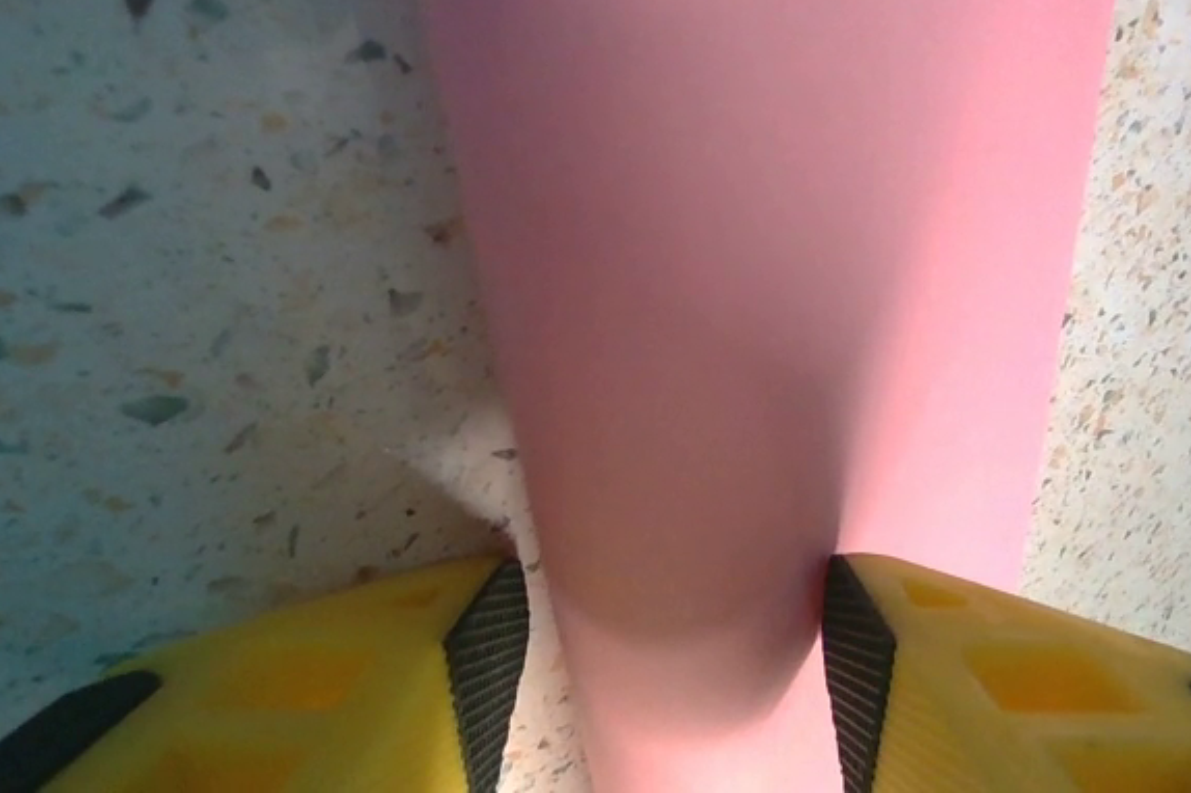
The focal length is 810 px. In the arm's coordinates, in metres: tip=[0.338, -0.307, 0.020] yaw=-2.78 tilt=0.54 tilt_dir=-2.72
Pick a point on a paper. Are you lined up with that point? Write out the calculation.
Paper: at (762, 171)
Going straight down, the gripper lands at: (648, 565)
Error right in the image ≈ 0.014 m
Error up in the image ≈ 0.047 m
Image right, in the arm's axes = (cos(yaw), sin(yaw)) = (cos(-2.78), sin(-2.78)) = (-0.935, -0.354)
Image up, in the arm's axes = (-sin(yaw), cos(yaw)) = (0.354, -0.935)
Move = error right × image right + error up × image up = 0.014 × (-0.935, -0.354) + 0.047 × (0.354, -0.935) = (0.004, -0.049) m
Goal = tip + move = (0.338, -0.307) + (0.004, -0.049) = (0.342, -0.356) m
Distance to move = √(0.004² + (-0.049)²) = 0.049 m
Lined up (within 0.02 m)? 0.049 ≥ 0.02, so no
